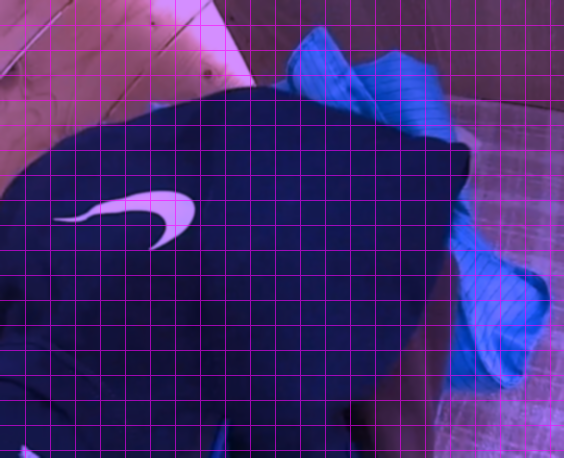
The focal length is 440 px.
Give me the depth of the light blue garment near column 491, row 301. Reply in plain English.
I'd estimate 17 cm.
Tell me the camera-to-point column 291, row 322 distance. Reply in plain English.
13 cm from the camera.
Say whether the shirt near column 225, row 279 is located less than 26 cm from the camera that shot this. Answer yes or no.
yes
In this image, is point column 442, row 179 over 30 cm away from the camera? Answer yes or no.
no
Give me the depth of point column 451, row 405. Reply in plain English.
Around 23 cm.
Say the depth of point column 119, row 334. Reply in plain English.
Looks like 16 cm.
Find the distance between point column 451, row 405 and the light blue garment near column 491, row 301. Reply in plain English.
Somewhere around 10 cm.
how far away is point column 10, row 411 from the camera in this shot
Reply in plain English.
About 16 cm from the camera.
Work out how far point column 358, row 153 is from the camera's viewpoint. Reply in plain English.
Maybe 15 cm.
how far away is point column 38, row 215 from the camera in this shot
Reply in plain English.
Its depth is about 20 cm.
